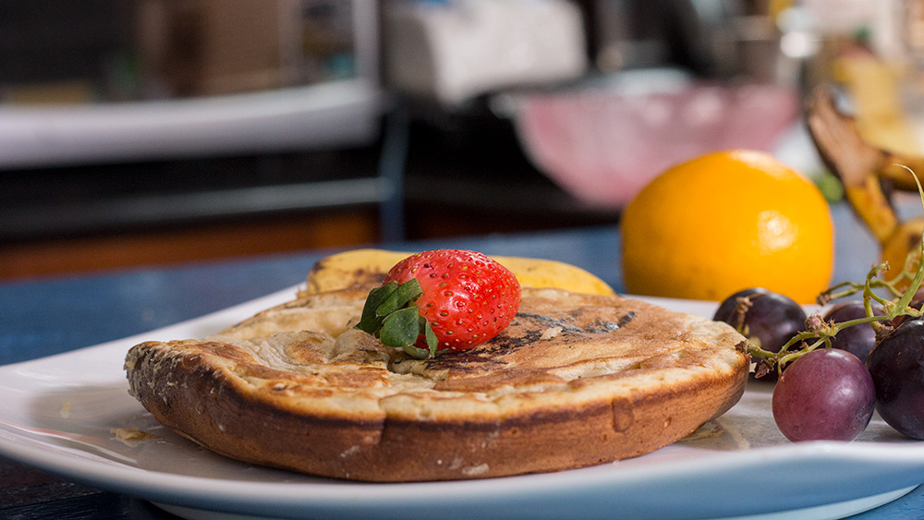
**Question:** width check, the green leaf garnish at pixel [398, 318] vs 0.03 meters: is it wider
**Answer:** no

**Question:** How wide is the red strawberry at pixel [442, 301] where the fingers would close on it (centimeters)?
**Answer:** around 2.3 centimeters

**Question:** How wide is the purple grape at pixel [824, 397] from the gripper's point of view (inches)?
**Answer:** around 0.8 inches

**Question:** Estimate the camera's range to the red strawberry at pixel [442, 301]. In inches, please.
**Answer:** around 12.1 inches

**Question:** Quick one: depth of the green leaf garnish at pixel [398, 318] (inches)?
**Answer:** around 11.8 inches

